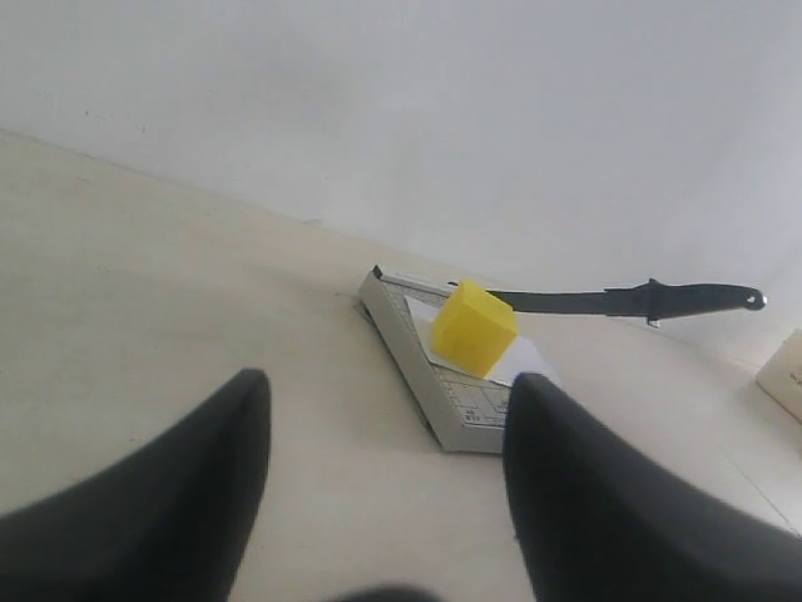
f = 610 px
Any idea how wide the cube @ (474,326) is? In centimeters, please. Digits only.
7.1

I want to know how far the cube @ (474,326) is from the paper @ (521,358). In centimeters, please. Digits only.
13.2

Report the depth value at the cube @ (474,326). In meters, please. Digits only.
0.568

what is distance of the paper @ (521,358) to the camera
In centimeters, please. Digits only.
67.4

